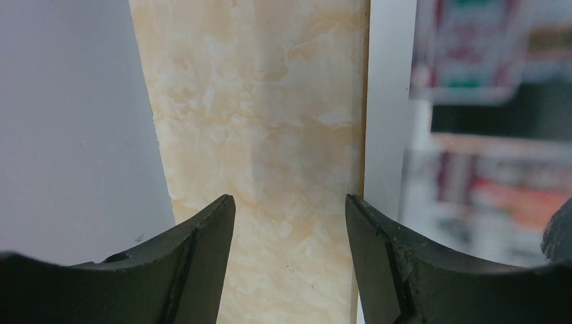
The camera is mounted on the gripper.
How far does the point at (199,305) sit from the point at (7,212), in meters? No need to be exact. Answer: 0.19
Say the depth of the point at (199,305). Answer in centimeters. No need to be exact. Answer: 9
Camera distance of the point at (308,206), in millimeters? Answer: 166
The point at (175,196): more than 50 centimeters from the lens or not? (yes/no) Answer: No
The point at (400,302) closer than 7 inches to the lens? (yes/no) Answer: Yes
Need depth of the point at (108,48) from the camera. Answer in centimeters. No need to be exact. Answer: 22
